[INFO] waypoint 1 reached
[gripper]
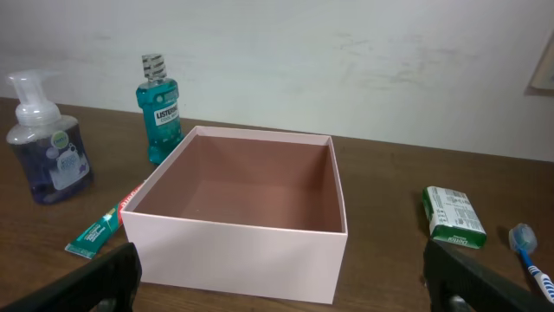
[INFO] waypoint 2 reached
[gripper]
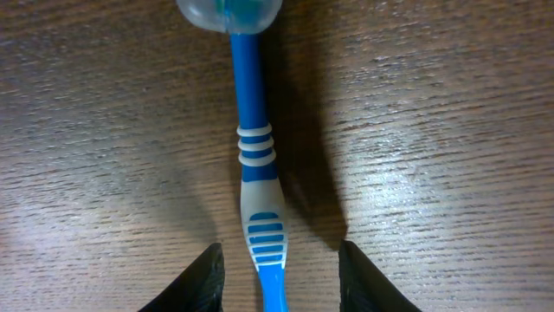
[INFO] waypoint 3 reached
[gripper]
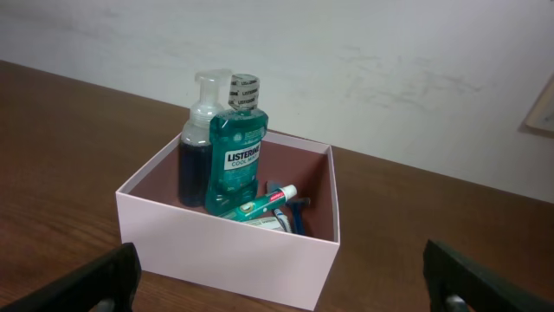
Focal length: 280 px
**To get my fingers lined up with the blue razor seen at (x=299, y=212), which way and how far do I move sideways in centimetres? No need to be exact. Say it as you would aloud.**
Three centimetres right

